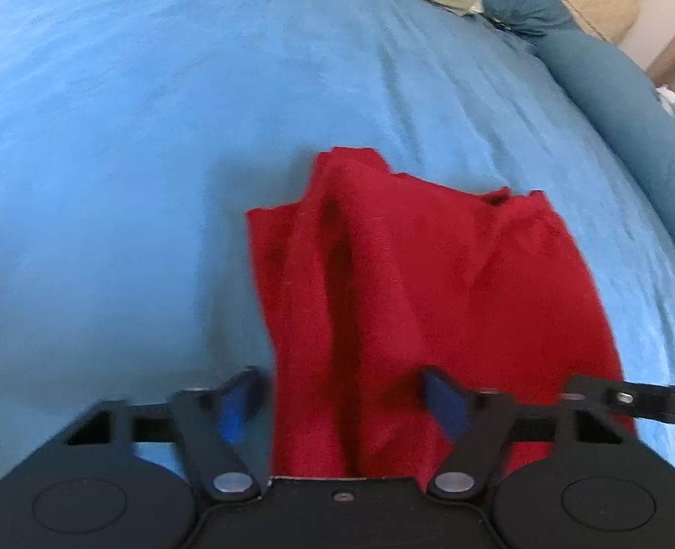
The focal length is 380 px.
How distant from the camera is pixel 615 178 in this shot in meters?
0.517

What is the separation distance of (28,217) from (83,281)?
0.169ft

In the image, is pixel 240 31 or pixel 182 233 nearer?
pixel 182 233

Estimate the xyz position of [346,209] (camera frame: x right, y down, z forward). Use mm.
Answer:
(4, -30, 169)

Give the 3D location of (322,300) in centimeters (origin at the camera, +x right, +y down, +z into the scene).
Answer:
(-0.6, 1.1, 15.1)

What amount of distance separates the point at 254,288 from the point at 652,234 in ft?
2.068

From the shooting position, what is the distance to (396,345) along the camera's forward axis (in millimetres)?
141

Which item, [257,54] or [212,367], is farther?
[257,54]

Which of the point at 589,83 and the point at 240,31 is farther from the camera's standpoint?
the point at 589,83

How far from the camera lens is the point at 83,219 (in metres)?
0.146

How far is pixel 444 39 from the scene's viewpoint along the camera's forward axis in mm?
558

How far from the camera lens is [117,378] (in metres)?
0.120

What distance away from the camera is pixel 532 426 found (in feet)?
0.285

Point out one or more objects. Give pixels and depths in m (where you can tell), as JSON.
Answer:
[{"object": "small red garment", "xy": [411, 292]}, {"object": "rolled teal blanket", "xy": [623, 107], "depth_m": 0.602}, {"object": "blue bed cover", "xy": [94, 166], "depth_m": 0.163}]

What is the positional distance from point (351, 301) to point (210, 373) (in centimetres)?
6.4

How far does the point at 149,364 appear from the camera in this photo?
0.128 m

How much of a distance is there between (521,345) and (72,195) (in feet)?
0.804

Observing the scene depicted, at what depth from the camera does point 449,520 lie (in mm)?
50
